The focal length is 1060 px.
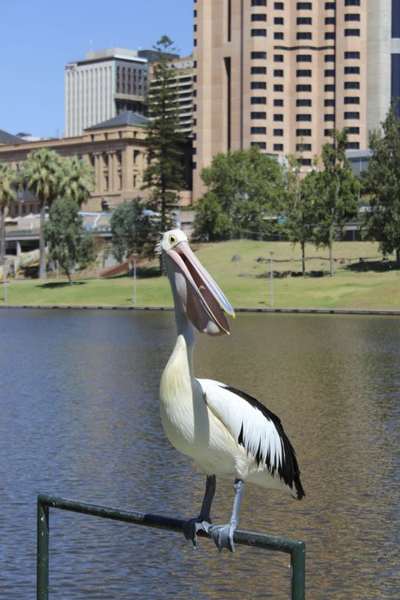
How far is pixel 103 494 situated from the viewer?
16156 millimetres

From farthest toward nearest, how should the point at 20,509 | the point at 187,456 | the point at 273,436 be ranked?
the point at 187,456 → the point at 20,509 → the point at 273,436

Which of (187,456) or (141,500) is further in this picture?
(187,456)

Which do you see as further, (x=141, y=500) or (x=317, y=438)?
(x=317, y=438)

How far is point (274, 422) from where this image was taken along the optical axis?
780 centimetres

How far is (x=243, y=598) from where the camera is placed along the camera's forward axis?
37.6 ft

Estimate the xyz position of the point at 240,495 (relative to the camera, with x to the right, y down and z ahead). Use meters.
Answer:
(0.28, 1.34, 7.25)

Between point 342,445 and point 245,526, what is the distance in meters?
6.52

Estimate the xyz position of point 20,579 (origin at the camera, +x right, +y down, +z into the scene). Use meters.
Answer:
(-2.07, 3.21, 12.16)

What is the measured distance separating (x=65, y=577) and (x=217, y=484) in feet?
19.2

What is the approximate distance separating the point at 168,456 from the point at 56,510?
12.9 feet

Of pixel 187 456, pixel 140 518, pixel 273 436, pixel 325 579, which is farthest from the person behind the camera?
pixel 187 456

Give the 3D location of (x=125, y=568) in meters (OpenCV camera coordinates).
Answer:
(-0.88, 3.19, 12.59)

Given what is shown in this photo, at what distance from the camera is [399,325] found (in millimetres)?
59281

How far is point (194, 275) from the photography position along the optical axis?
22.8 ft

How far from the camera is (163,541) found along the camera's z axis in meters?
14.0

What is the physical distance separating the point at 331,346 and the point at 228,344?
4.79 m

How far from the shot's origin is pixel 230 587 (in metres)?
11.8

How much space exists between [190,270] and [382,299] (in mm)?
70646

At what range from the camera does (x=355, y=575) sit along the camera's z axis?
12250 millimetres

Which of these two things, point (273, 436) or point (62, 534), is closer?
point (273, 436)

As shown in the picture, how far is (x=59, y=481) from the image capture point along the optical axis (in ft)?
55.9

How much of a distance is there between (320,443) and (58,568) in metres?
9.05
